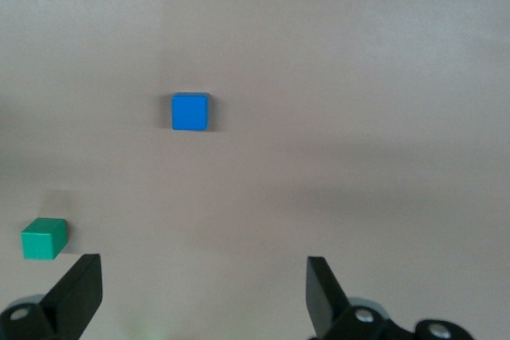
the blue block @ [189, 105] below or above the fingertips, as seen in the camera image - above
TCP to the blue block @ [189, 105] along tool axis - 35 centimeters
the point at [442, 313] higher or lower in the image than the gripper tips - lower
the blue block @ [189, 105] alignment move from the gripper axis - 5 centimeters to the left, 7 centimeters up
